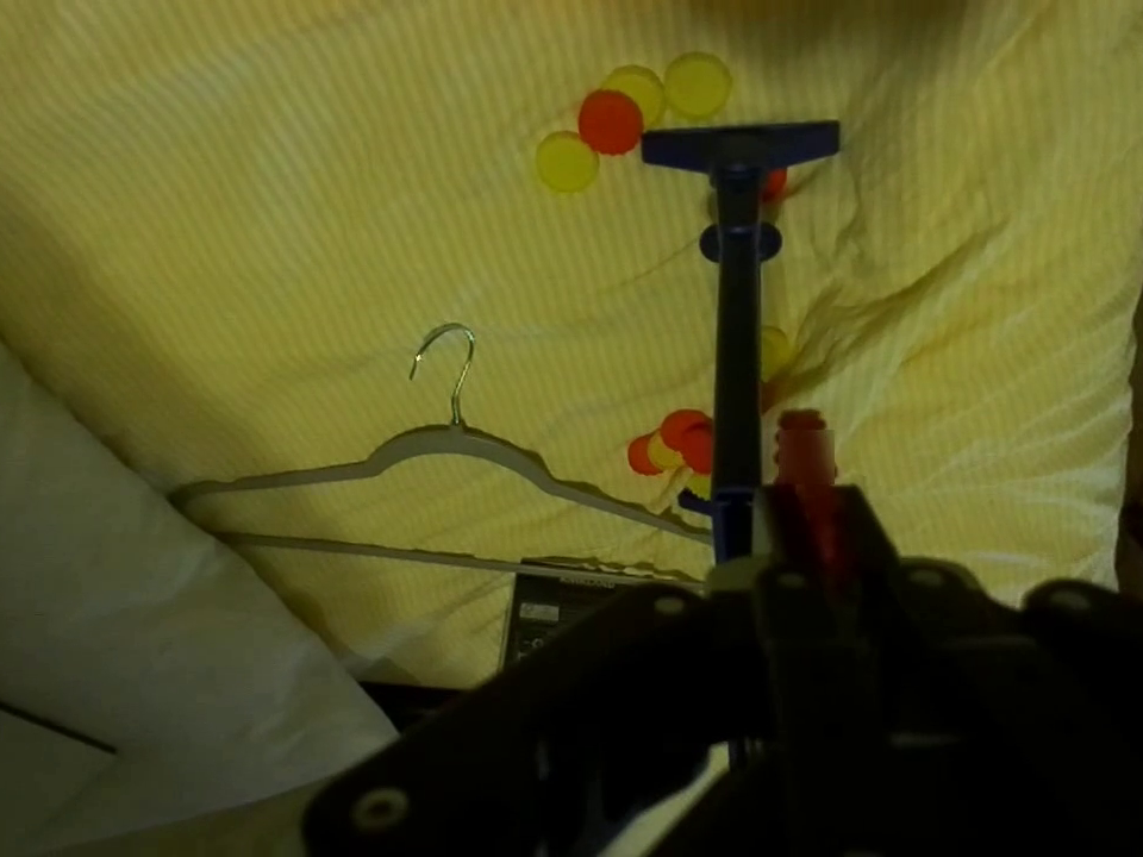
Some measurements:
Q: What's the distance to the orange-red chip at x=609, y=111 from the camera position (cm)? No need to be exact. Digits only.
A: 43
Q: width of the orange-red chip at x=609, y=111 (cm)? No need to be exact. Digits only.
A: 3
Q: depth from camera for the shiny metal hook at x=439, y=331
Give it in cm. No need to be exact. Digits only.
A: 51
